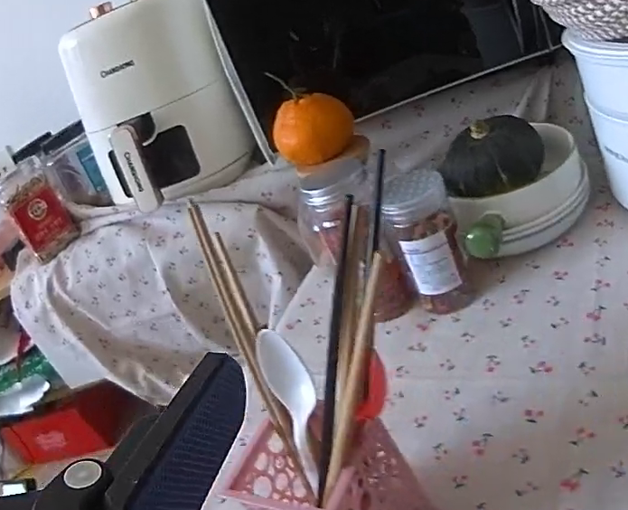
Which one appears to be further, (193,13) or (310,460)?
(193,13)

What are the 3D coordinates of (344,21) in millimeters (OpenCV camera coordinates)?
(27, -267, 602)

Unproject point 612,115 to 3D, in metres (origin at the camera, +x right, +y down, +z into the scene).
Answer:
(0.246, -0.116, 0.406)

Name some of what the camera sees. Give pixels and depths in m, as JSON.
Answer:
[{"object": "cream air fryer", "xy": [153, 105], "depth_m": 0.709}, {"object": "black microwave", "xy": [388, 22], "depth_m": 0.602}]

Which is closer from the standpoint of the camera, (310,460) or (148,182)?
(310,460)

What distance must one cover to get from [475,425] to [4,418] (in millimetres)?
978

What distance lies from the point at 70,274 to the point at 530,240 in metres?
0.653

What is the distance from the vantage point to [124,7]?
654mm

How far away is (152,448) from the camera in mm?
85

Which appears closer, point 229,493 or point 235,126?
point 229,493

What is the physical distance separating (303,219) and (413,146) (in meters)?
0.194

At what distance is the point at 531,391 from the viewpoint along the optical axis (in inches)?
14.62

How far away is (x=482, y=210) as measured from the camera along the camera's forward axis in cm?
47.1

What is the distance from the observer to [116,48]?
672mm

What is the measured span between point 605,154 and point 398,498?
1.171 feet

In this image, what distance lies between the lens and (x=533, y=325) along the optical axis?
0.423 m

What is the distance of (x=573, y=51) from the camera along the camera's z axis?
0.410m

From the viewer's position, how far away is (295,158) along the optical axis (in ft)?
1.841
